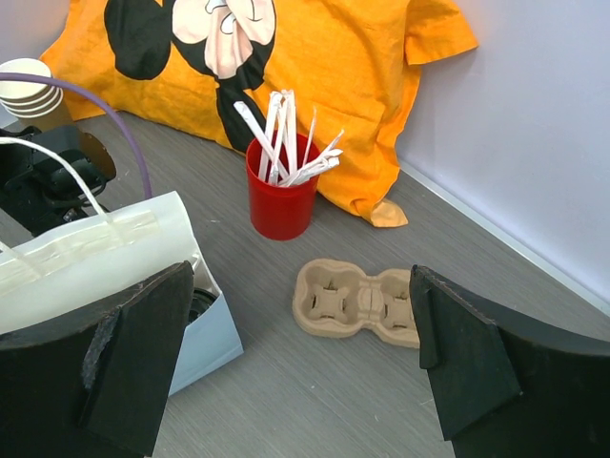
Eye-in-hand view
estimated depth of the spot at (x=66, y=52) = 67.3 cm.
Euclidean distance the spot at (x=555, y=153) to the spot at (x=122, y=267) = 58.8 cm.
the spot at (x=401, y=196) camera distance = 69.5 cm.
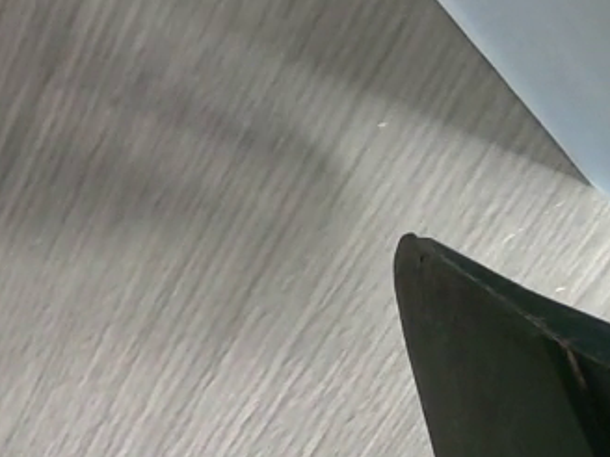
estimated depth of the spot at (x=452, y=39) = 16.3 cm.
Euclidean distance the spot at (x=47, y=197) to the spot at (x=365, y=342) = 9.1 cm.
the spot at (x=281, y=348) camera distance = 19.1 cm.
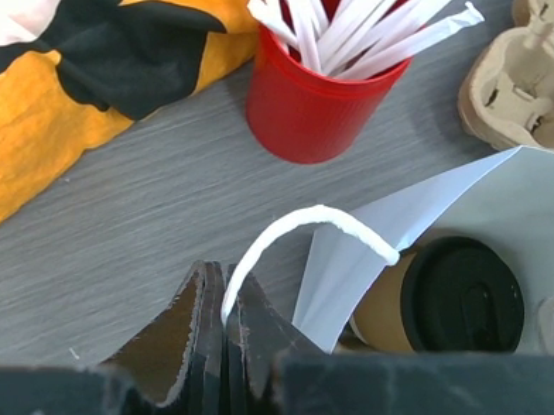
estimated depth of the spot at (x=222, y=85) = 50.1 cm.
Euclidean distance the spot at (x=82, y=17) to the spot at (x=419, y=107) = 31.0 cm.
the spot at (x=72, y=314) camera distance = 43.6 cm.
